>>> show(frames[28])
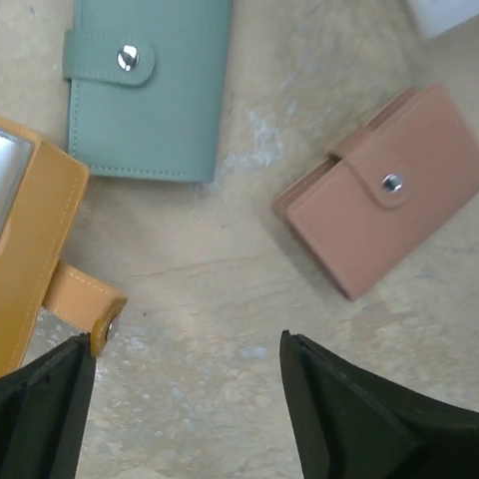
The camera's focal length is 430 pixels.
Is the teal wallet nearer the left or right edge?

left

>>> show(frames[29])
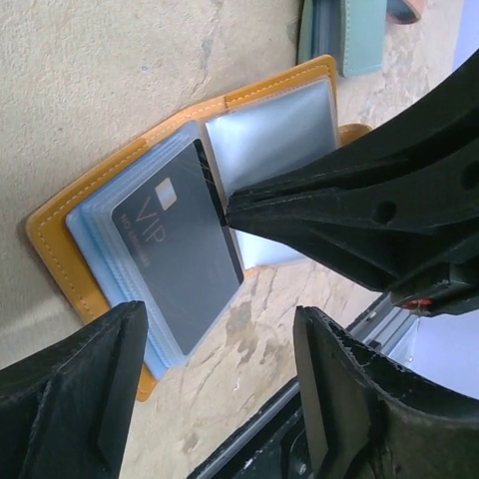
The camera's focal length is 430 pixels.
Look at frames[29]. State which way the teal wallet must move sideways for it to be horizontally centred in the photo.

left

